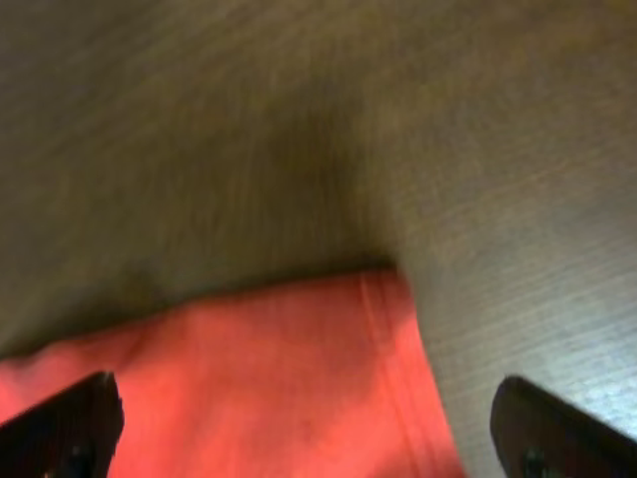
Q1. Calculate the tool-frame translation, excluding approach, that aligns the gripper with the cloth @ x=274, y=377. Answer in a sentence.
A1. The in-plane displacement from the gripper axis to the cloth @ x=274, y=377 amounts to 1 cm left and 3 cm down.

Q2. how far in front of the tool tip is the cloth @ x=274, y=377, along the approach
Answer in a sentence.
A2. Measured along the approach axis, the fingertips are short of the cloth @ x=274, y=377 by 4 cm.

